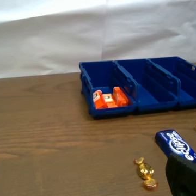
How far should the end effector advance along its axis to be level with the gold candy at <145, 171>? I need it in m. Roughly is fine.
0.13 meters
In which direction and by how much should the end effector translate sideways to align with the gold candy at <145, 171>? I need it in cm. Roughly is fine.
Right: 10 centimeters
